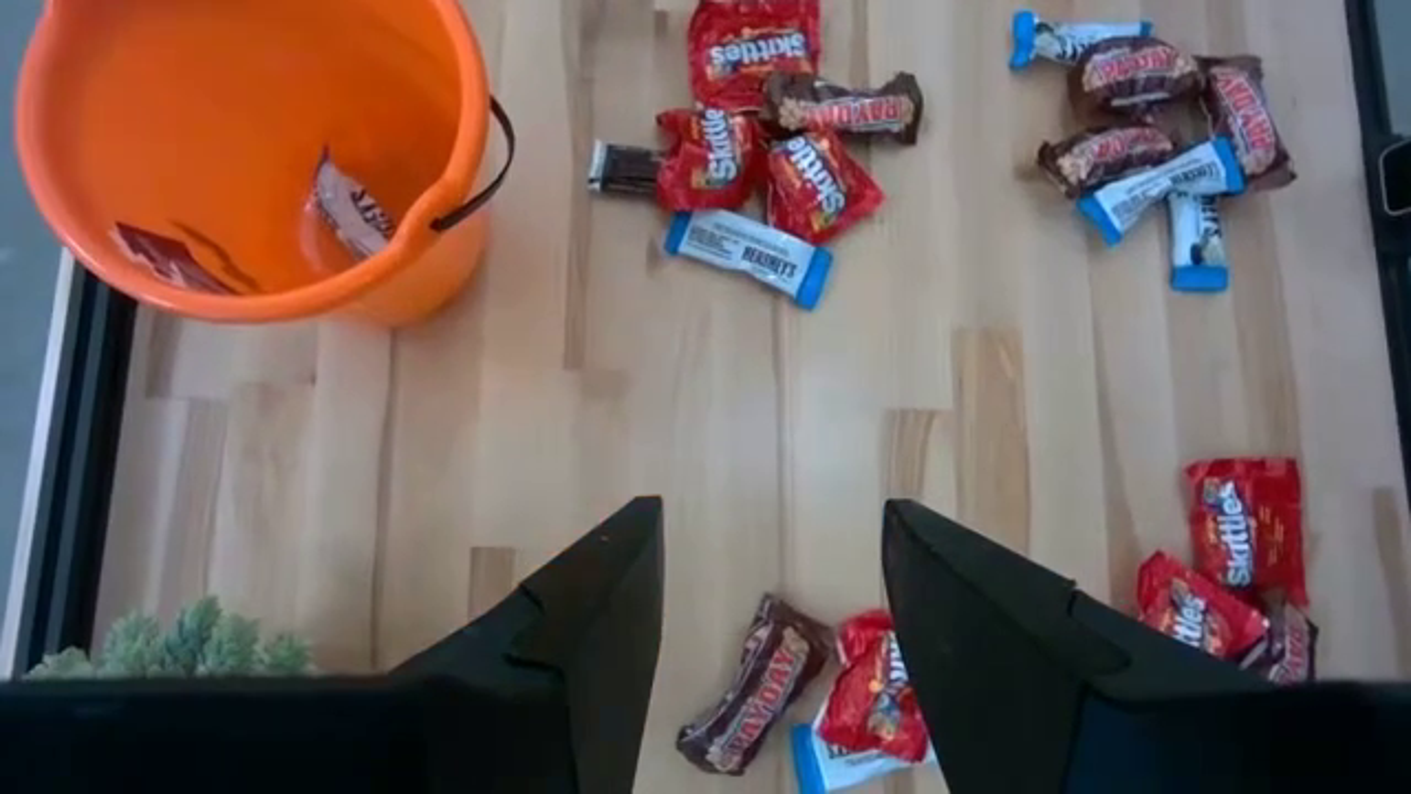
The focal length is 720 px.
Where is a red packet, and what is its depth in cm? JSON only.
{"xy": [1246, 488], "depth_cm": 40.0}
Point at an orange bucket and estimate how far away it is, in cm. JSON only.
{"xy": [192, 98], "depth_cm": 31.3}
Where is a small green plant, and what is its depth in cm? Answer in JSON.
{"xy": [208, 647], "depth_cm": 28.7}
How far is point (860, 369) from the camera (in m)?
0.406
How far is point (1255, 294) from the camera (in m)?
0.430
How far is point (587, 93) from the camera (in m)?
0.419
